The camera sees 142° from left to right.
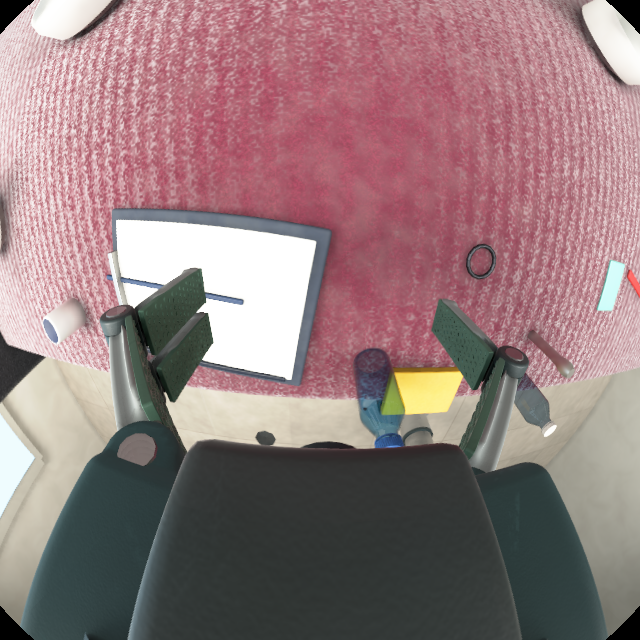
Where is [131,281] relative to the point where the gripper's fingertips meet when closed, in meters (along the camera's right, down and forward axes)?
(-0.344, -0.063, 0.204)

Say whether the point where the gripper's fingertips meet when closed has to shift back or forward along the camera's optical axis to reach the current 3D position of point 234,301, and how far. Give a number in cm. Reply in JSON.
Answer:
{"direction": "forward", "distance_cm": 21.7}

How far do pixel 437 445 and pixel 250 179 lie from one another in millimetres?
391

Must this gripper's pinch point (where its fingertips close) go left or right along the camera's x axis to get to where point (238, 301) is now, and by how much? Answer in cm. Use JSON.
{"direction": "left", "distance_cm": 12.9}

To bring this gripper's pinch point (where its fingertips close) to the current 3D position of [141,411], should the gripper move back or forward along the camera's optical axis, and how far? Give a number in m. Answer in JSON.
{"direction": "back", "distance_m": 0.118}

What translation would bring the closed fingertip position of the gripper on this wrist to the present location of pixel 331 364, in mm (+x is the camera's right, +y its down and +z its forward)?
(20, 89, 301)

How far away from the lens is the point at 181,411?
1.67 metres

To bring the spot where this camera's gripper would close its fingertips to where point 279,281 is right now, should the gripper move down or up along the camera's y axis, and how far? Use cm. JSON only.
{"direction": "up", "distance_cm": 5.2}

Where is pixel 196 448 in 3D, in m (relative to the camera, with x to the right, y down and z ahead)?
(-0.013, 0.013, 0.022)

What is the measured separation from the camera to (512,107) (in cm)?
23.8

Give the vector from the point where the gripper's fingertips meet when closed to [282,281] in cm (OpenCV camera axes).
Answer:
(-5.8, -5.2, 21.0)

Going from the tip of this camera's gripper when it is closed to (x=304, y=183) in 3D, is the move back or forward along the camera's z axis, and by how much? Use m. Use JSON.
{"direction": "forward", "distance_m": 0.156}

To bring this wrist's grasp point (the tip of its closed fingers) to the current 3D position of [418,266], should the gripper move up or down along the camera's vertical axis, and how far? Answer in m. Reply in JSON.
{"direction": "up", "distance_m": 0.078}

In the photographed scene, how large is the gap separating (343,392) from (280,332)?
7.45 inches

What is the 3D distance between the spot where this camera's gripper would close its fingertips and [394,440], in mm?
218

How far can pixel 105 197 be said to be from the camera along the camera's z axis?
1.063 feet

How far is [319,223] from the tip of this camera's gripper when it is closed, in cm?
22.8

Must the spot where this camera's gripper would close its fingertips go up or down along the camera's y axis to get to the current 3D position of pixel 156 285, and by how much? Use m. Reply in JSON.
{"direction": "up", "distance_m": 0.053}

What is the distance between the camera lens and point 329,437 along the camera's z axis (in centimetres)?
172.7

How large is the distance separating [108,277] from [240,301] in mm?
288
